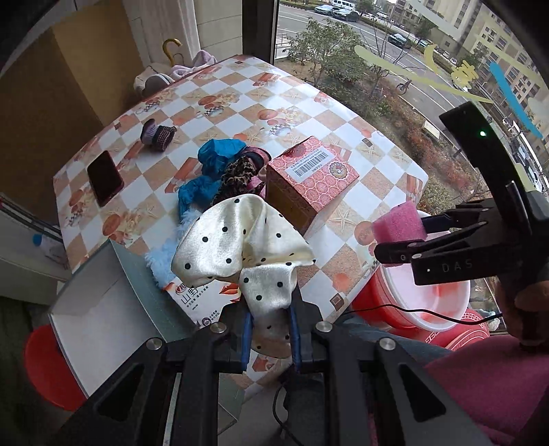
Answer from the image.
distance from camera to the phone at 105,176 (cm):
36.5
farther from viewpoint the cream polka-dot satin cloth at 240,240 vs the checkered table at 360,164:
checkered table
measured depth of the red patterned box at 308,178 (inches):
8.4
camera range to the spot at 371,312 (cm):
58.1
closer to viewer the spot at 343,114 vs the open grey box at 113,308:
open grey box at 113,308
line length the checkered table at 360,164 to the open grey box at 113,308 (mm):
573
